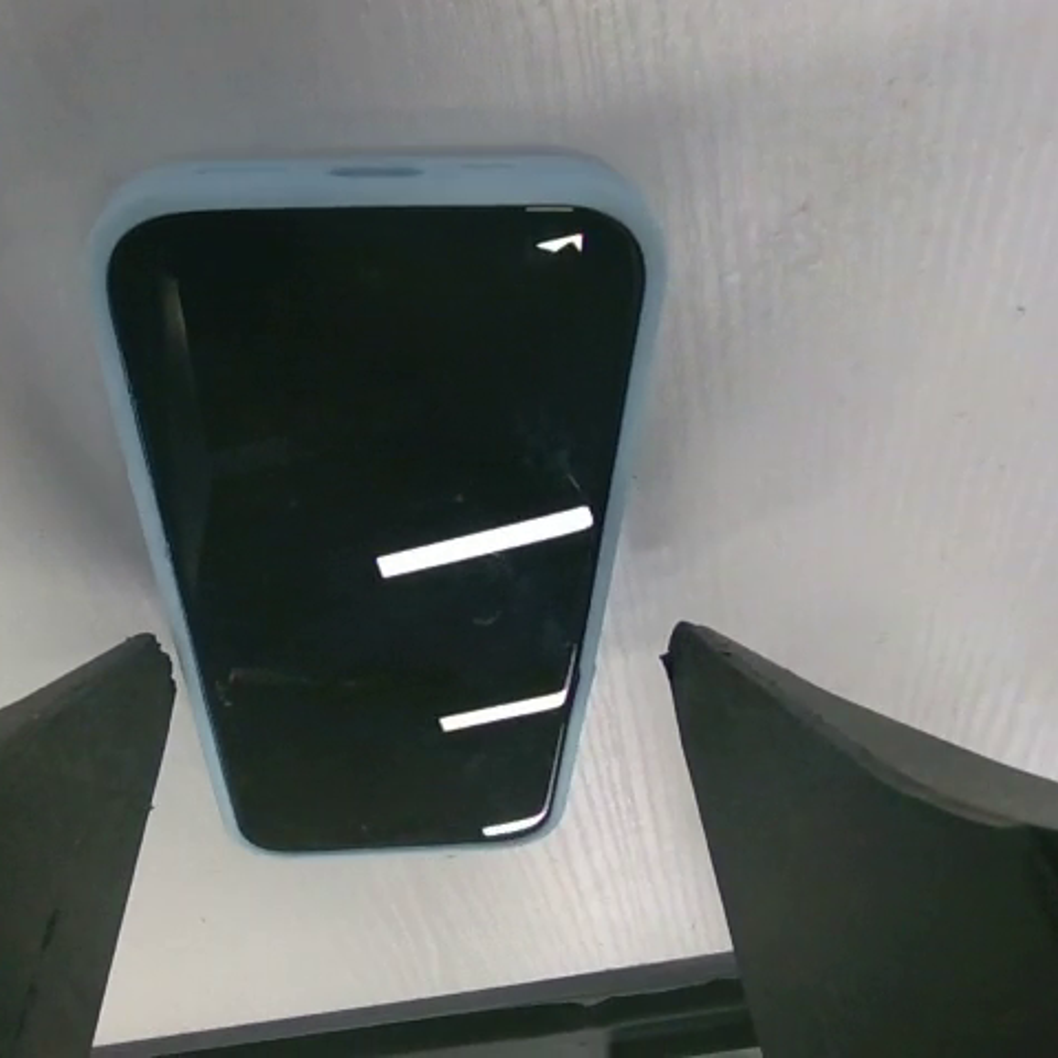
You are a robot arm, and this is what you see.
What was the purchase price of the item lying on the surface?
The photo cannot tell.
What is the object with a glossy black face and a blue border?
It is a smartphone in a protective case.
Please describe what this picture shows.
A smartphone in a light blue case lies face up on a pale, wood-grained surface between two dark gripper fingers.
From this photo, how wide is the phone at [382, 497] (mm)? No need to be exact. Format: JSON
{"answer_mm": 74}
